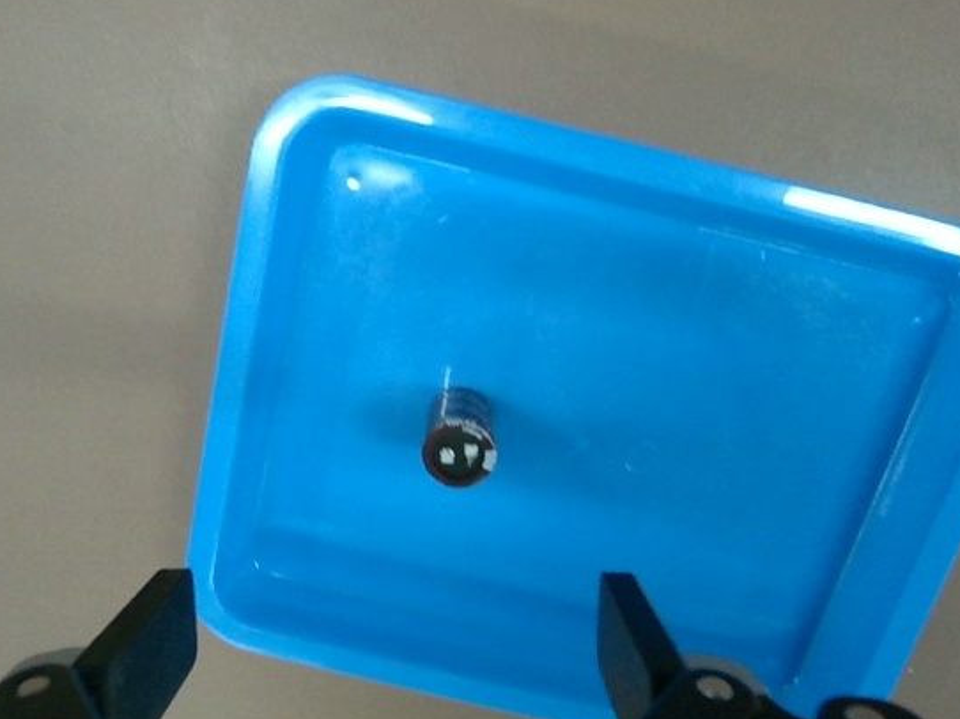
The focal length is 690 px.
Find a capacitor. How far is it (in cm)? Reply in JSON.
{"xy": [463, 443], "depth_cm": 27.6}
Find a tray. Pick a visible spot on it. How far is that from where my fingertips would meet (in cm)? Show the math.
Where the fingertips would meet: at (396, 610), depth: about 16.4 cm
Tray: at (277, 149), depth: about 26.9 cm
Ahead = object depth - fingertip depth = 26.9 - 16.4 = 10.5 cm
Right of the fingertips: about -5.3 cm
Down from the fingertips: about -14.1 cm
Straight-line distance = sqrt(ahead^2 + right^2 + down^2) = sqrt(10.5^2 + (-5.3)^2 + (-14.1)^2) = 18.4 cm
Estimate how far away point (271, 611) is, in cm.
33.2
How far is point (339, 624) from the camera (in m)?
0.34
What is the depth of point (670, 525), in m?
0.33
